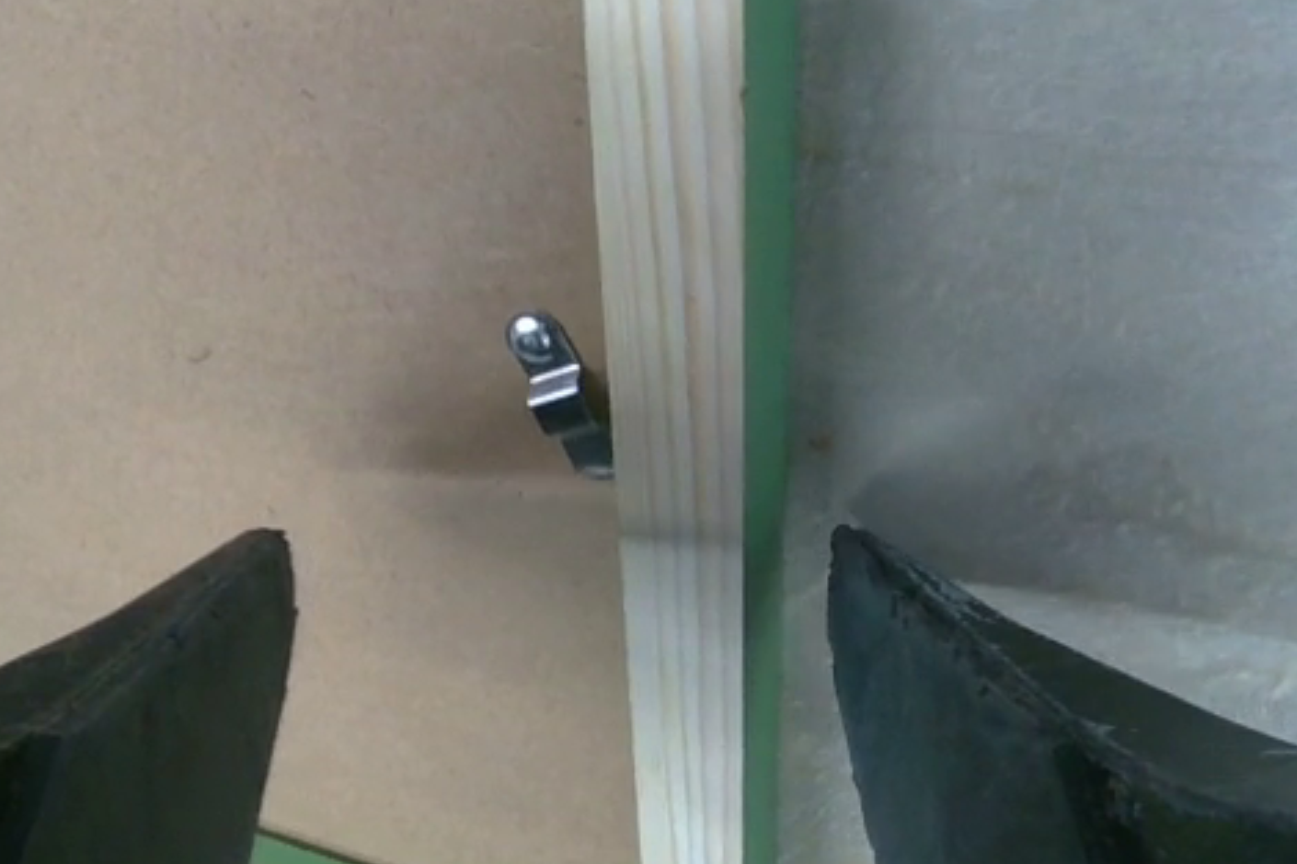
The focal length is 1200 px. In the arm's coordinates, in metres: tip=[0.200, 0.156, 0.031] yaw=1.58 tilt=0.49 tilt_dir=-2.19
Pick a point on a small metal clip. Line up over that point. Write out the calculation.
Small metal clip: pixel (564, 385)
Spot straight below the gripper: (582, 498)
Offset right in the picture ≈ -0.002 m
Offset up in the picture ≈ 0.017 m
Picture right, in the arm's axes = (cos(yaw), sin(yaw)) = (cos(1.58), sin(1.58)) = (-0.009, 1.000)
Picture up, in the arm's axes = (-sin(yaw), cos(yaw)) = (-1.000, -0.009)
Move = offset right · picture right + offset up · picture up = -0.002 · (-0.009, 1.000) + 0.017 · (-1.000, -0.009) = (-0.017, -0.002) m
Target = tip + move = (0.200, 0.156) + (-0.017, -0.002) = (0.183, 0.154) m
Length of the move = √((-0.017)² + (-0.002)²) = 0.017 m
Lined up before the move (within 0.02 m)? 0.017 < 0.02, so yes
